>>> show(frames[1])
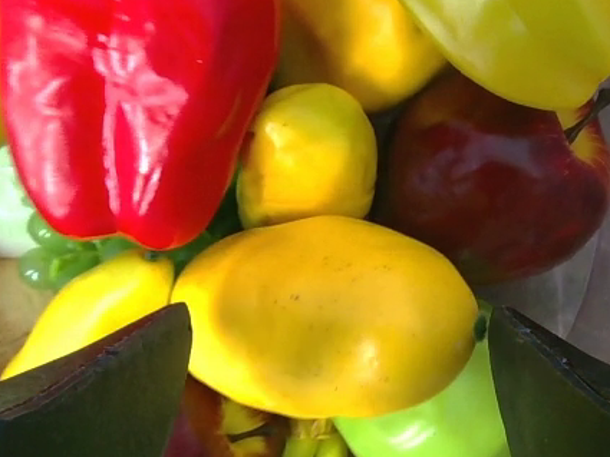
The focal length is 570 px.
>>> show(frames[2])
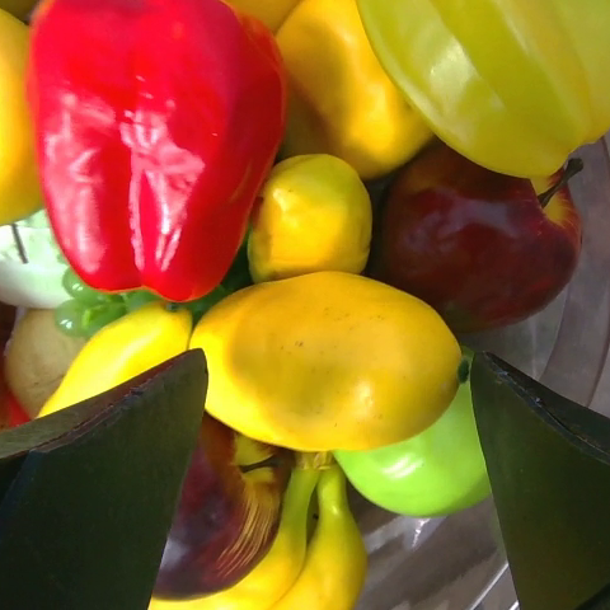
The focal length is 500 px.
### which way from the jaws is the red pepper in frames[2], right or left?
left

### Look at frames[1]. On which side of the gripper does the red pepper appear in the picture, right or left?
left

